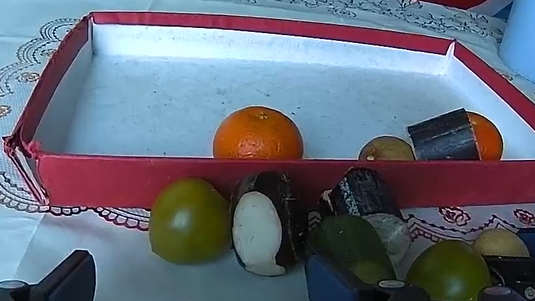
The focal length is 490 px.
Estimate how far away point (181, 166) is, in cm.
20.0
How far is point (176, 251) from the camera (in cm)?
18.5
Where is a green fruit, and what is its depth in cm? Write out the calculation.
Position in the image: (191, 213)
Endpoints: (189, 178), (189, 264)
Apparent span = 264 - 178 = 86 px
True span ≈ 3.4 cm
Distance = focal length * true span / apparent span = 490 * 3.4 / 86 = 19.4 cm
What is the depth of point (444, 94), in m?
0.363
